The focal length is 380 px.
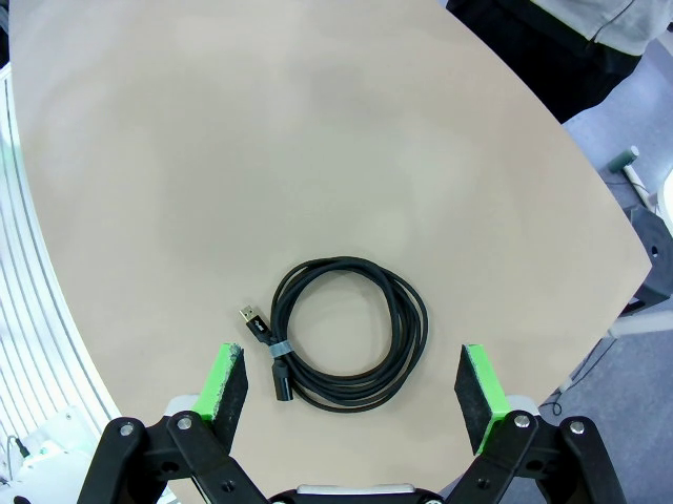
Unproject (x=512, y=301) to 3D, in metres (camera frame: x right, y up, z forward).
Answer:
(0.175, -0.041, 0.351)

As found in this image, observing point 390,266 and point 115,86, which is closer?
point 390,266

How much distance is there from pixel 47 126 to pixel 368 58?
0.428 meters

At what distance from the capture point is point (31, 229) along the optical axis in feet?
1.619

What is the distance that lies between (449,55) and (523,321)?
331mm

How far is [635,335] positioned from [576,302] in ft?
4.356

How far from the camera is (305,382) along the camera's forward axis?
12.36 inches

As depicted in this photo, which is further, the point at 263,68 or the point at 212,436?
the point at 263,68

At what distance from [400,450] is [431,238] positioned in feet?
0.670

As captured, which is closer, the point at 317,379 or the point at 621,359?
the point at 317,379

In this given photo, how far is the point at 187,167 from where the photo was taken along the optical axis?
1.208ft

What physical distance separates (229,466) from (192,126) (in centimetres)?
38.6

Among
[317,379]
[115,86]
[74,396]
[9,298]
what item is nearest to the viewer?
[317,379]

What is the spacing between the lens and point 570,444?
0.245 feet

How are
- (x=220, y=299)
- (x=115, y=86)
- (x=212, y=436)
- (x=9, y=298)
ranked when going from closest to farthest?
1. (x=212, y=436)
2. (x=220, y=299)
3. (x=115, y=86)
4. (x=9, y=298)

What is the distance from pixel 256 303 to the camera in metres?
0.341

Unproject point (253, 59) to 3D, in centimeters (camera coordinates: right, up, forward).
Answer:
(-9.9, 24.0, 40.2)

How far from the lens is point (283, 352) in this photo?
311 mm

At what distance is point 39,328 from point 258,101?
1.570 ft

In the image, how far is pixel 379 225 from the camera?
36.2cm

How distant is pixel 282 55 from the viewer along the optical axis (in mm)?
405

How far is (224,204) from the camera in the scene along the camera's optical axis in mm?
361

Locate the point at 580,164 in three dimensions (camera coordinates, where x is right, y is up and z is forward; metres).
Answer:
(0.301, 0.119, 0.392)
